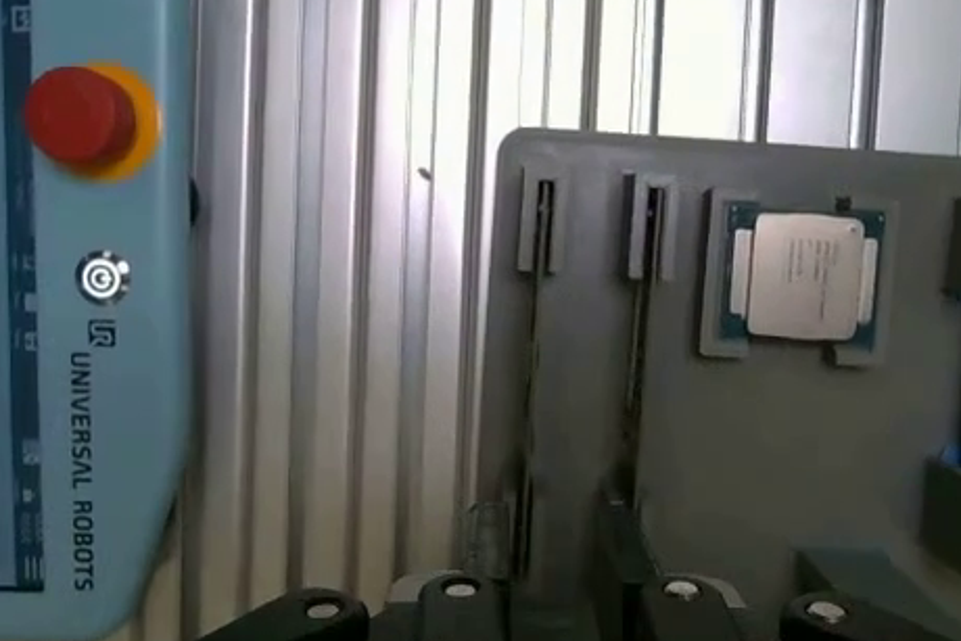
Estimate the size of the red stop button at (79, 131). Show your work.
Real size ~ 2.9 cm
Opposite edges: (79, 67), (79, 168)
Apparent size = 168 - 67 = 101 px
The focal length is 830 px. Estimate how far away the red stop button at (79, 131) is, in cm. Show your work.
Distance = focal length * real size / apparent size = 830 * 2.9 / 101 = 23.8 cm
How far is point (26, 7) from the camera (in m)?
0.26
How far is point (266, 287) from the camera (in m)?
0.30
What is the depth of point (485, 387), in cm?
29.8
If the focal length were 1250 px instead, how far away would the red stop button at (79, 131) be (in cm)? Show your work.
Distance = focal length * real size / apparent size = 1250 * 2.9 / 101 = 35.9 cm
